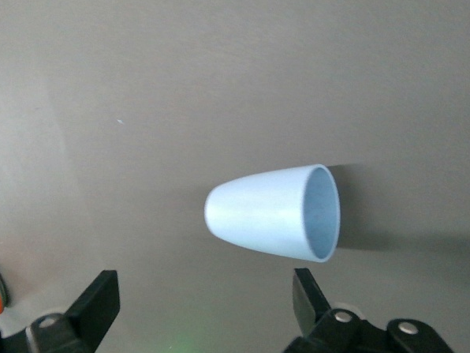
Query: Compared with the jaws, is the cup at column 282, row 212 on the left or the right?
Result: right
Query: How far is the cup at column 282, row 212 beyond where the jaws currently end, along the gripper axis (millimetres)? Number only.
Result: 63
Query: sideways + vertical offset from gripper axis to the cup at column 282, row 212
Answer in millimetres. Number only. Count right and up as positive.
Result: [51, 29]
